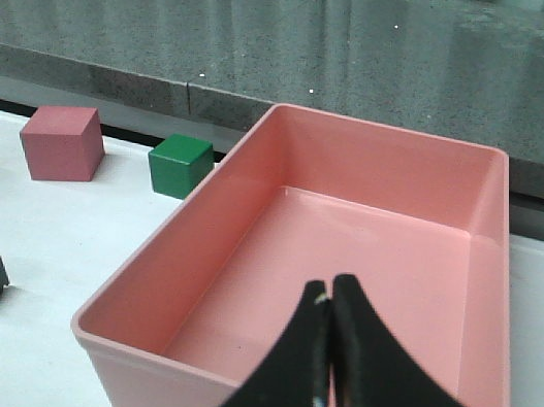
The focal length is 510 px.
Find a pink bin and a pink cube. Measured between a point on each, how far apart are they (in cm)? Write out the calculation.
Pink bin: at (322, 195), depth ≈ 56.2 cm
Pink cube: at (60, 137), depth ≈ 52.0 cm
Offset in the image plane ≈ 27.3 cm
Depth offset = 56.2 − 52.0 = 4.2 cm
Straight-line distance = √(offset in the image plane² + depth offset²) = √(27.3² + 4.2²) = 27.6 cm
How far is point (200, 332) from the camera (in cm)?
39.6
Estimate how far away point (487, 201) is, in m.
0.494
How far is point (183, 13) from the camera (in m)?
0.760
